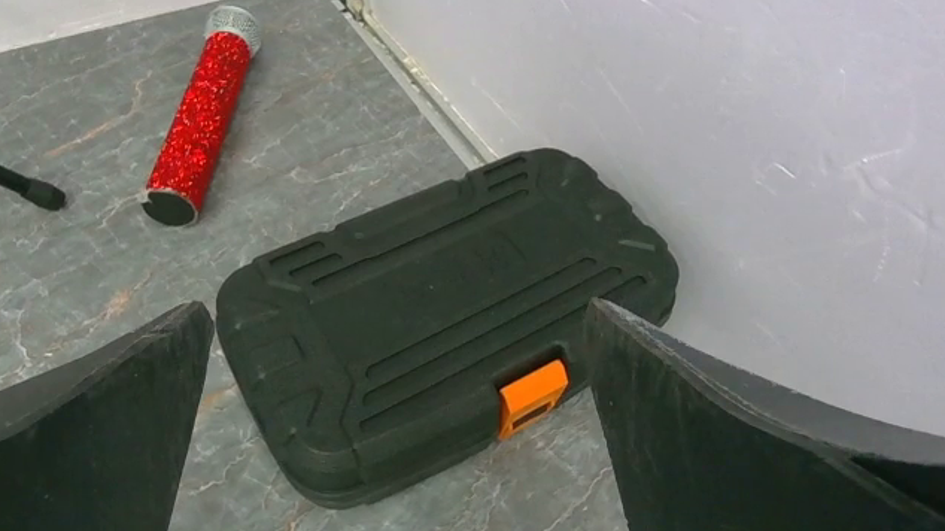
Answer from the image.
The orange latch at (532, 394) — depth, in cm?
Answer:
31.1 cm
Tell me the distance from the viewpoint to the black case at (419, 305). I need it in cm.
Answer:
34.0 cm
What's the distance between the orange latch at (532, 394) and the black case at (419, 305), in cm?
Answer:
7.3 cm
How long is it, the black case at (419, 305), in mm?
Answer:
237 mm
